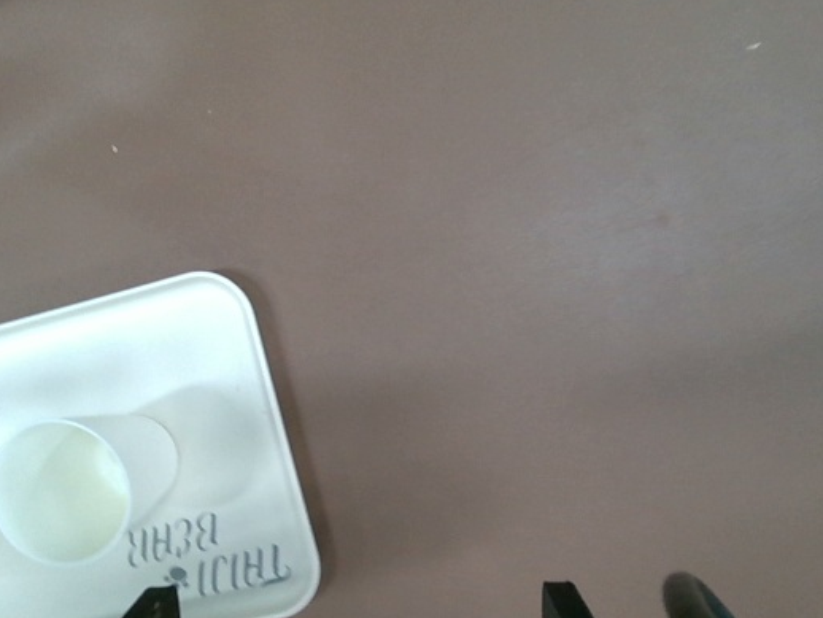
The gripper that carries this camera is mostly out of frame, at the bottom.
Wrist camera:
camera view, up or down, to get the fingers pointed at the tray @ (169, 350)
Tell me briefly.
=> Up, in its own frame.
how far in front of the tool tip is the tray, along the approach
(Unit: centimeters) Tell me briefly.
=> 22.9cm ahead.
How far must you still advance to be level with the cup @ (70, 482), in centimeters? Tell me briefly.
=> The cup @ (70, 482) is 19.3cm ahead.
is the tray left of the jaws
Reply YES or NO.
=> YES
How much left-right adjustment before the fingers are lined up with the cup @ (70, 482), in centimeters? Tell me briefly.
=> About 18.1cm to the left.
